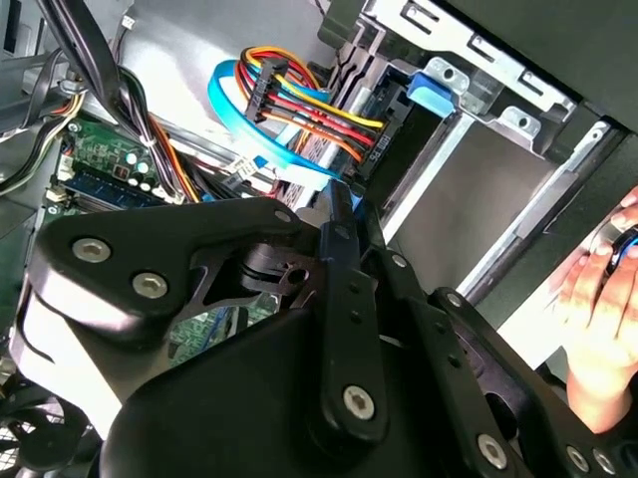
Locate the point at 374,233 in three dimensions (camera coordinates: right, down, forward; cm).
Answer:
(1.9, -0.1, 13.5)

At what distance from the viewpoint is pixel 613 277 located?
0.340 m

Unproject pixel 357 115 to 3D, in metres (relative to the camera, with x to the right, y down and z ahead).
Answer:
(0.015, -0.047, 0.152)

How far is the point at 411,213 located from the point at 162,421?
0.264 meters

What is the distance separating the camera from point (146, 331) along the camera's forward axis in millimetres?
67

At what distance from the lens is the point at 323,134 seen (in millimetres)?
150

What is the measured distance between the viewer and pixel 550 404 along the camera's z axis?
90 millimetres

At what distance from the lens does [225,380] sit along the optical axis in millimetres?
65

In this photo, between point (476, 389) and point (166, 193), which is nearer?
point (476, 389)

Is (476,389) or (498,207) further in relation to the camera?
(498,207)

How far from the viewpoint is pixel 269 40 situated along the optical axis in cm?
27.0

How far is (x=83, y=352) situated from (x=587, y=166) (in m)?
0.167

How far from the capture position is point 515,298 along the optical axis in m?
0.169

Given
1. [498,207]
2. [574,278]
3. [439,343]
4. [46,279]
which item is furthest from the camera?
[574,278]

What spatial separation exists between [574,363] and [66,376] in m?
0.477

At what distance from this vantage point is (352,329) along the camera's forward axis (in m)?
0.080

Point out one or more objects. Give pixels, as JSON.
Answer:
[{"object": "flat blue cable", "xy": [225, 108]}]

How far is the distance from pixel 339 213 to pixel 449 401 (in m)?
0.070
